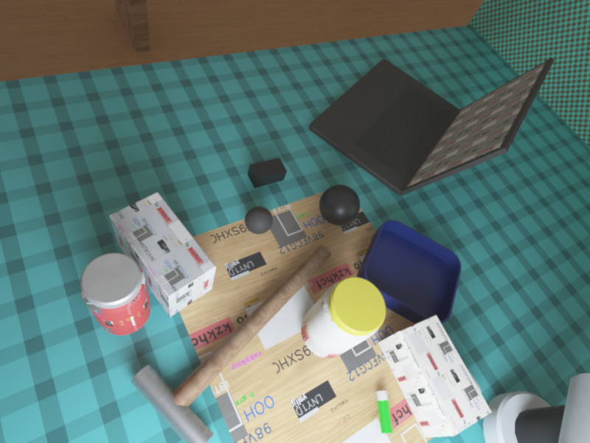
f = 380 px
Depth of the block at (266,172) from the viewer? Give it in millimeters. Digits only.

631

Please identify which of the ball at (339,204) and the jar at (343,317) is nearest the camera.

jar

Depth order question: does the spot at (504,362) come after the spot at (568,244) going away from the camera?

no

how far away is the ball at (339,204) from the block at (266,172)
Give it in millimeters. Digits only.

133

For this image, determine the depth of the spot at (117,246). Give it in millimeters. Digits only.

535

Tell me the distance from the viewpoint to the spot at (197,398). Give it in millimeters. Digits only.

467

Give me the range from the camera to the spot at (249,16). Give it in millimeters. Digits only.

2054

